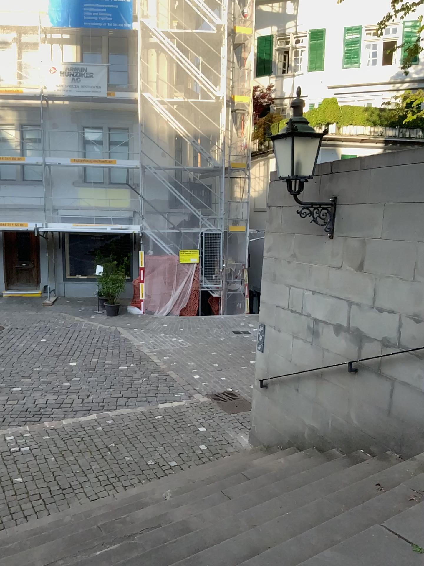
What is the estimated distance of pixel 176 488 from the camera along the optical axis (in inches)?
167

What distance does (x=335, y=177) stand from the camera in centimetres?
458

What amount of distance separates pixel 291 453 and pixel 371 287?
6.01 feet

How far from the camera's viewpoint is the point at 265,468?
13.8 feet

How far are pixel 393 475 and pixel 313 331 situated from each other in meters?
1.88

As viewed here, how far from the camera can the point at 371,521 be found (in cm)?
239

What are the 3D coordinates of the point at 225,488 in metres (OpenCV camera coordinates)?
(0.12, 1.72, 3.84)

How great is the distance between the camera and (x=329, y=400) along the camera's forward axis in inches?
183

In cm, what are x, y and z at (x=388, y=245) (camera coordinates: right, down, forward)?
(148, -26, 393)

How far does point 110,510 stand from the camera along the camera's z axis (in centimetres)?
400

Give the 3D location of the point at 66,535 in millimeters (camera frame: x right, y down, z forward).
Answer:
(-1093, 1947, 3568)

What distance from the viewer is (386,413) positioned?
3.96 metres

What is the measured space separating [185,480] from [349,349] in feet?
6.53

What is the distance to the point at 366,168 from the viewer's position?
415 centimetres

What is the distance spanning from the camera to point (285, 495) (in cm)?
325
